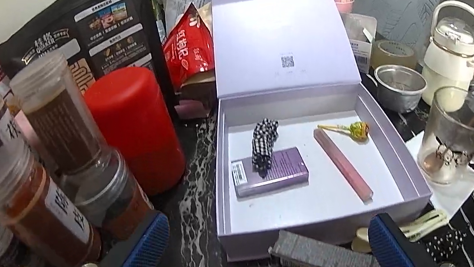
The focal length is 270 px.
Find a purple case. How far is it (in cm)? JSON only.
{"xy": [287, 171], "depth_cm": 32.5}
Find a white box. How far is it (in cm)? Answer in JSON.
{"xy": [283, 53], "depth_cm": 40.1}
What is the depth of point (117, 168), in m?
0.227
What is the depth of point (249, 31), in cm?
41.1
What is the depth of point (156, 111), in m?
0.285
